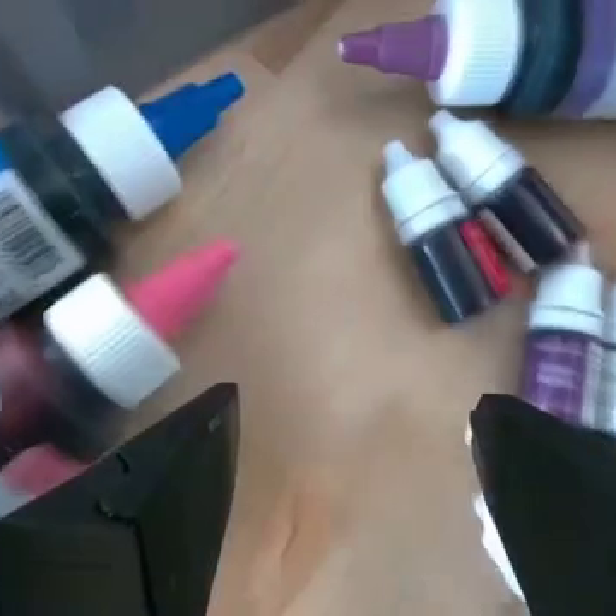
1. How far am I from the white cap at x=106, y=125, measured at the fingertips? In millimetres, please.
77
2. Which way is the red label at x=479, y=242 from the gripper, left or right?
right
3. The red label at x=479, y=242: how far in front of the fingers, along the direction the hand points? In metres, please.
0.034
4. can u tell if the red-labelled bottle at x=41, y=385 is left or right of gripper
left
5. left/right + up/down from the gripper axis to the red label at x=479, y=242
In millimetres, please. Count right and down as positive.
[31, -26]
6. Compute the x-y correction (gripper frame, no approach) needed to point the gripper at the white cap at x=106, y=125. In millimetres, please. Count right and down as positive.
[-51, -53]
